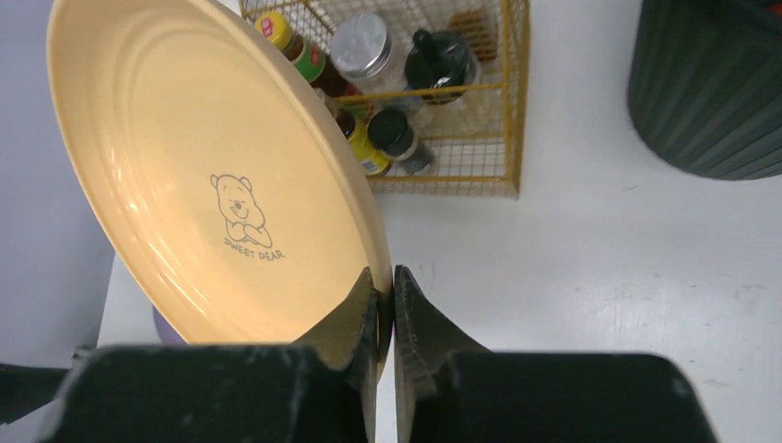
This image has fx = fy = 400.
Measured across, the dark spice bottle near x=392, y=134 comes to 33 millimeters.
Of the yellow plate and the dark spice bottle near x=392, y=134, the camera is closer to the yellow plate.
